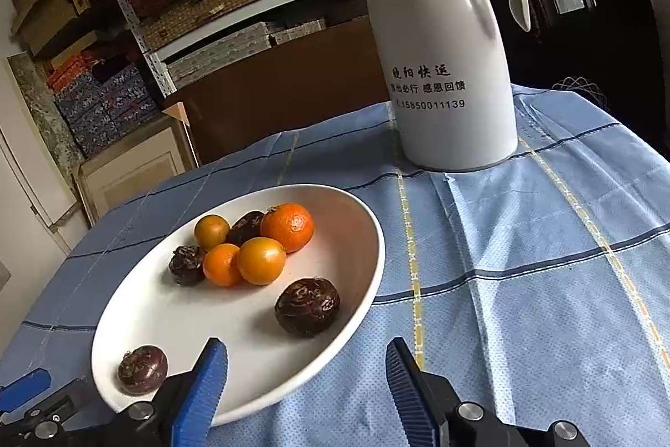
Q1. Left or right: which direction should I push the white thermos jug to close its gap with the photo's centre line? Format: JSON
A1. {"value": "left"}

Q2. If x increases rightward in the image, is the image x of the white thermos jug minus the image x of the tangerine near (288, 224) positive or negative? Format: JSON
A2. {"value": "positive"}

